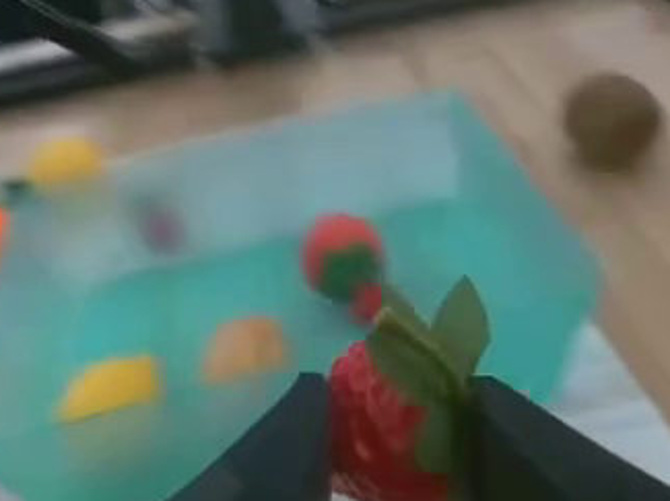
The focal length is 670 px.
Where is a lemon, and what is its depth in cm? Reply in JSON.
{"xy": [114, 386], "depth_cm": 28.3}
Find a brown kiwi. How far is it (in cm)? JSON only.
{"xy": [613, 110], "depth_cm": 39.2}
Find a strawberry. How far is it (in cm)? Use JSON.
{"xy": [380, 477], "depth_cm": 9.8}
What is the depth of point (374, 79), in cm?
56.9
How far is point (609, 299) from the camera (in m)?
0.335
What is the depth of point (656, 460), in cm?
26.3
